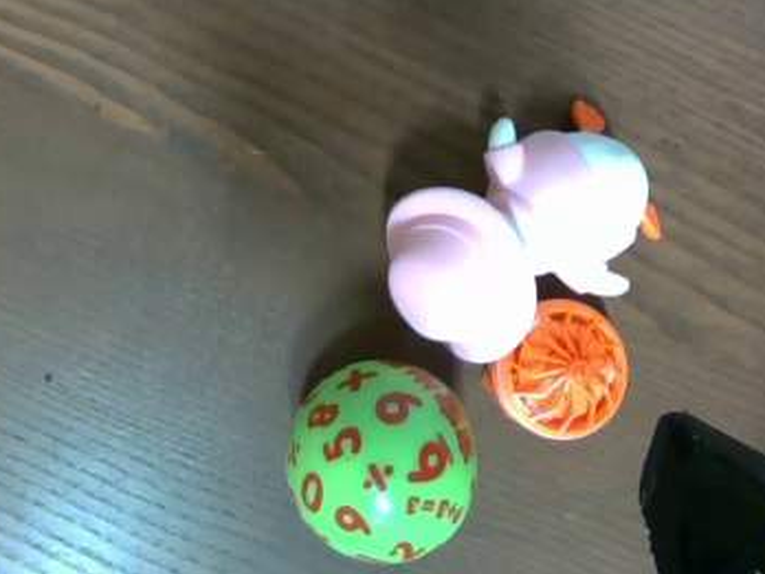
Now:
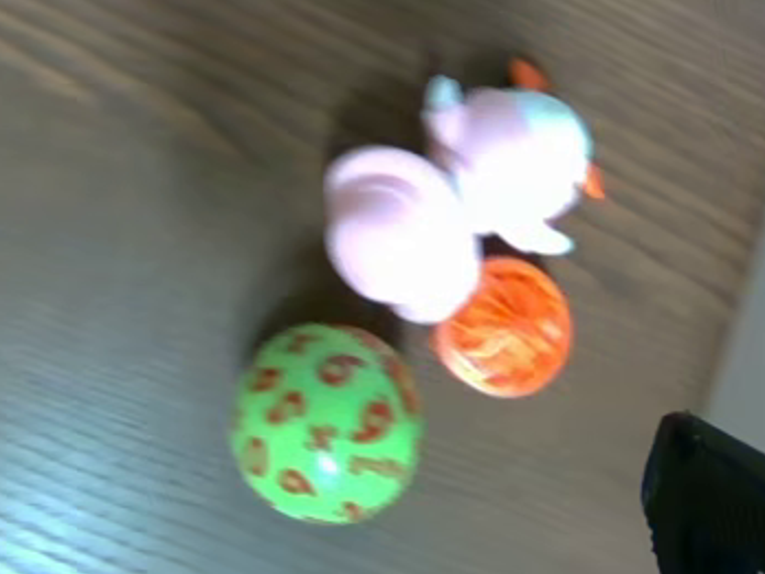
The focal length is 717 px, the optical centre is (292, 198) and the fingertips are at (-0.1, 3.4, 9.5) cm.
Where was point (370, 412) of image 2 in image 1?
[426, 452]
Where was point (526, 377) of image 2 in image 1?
[580, 420]
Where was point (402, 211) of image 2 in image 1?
[461, 250]
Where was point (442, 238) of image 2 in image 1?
[501, 278]
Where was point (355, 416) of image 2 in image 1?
[411, 455]
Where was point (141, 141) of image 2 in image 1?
[207, 176]
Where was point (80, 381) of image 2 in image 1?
[139, 409]
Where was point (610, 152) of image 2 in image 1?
[671, 195]
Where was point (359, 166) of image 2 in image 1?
[419, 205]
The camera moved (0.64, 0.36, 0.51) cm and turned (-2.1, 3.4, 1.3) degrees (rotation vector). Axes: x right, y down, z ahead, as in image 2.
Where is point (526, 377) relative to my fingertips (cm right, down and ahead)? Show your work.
In image 1: (580, 420)
Lens distortion: small, but there's too little parallax to triangulate reliably
Depth by eye ~ 27.2 cm
Right of the camera = (x - centre x) * depth / focal length = (526 - 292) * 27.2 / 717 = 8.9 cm
Down from the camera = (y - centre y) * depth / focal length = (377 - 198) * 27.2 / 717 = 6.8 cm
From the fingertips = (right, down, depth) - fingertips = (8.9, 6.8, 27.2) - (-0.1, 3.4, 9.5) = (9.0, 3.4, 17.7) cm
If I closed now, would that point be between the fingertips? no
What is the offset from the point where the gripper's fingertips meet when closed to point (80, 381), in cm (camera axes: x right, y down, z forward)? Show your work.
In image 1: (139, 409)
Lens distortion: small
Without the rotation = (139, 409) rotated by (2.1, -3.4, -1.3) degrees = (100, 387)
Disparity in x = 100 - 80 = 20 px
Pixels from centre = 100 - 292 = -192 px
Depth = (focal length * move right - pixels from centre * move ahead) / disparity = (717 * 0.64 - (-192) * 0.51) / 20 = (458.88 - (-97.92)) / 20 = 556.8 / 20 = 27.8 cm
Right of the camera = (x - centre x) * depth / focal length = (80 - 292) * 27.8 / 717 = -8.2 cm
Down from the camera = (y - centre y) * depth / focal length = (381 - 198) * 27.8 / 717 = 7.1 cm
From the fingertips = (right, down, depth) - fingertips = (-8.2, 7.1, 27.8) - (-0.1, 3.4, 9.5) = (-8.1, 3.7, 18.3) cm
If I closed now, would that point be between the fingertips? no
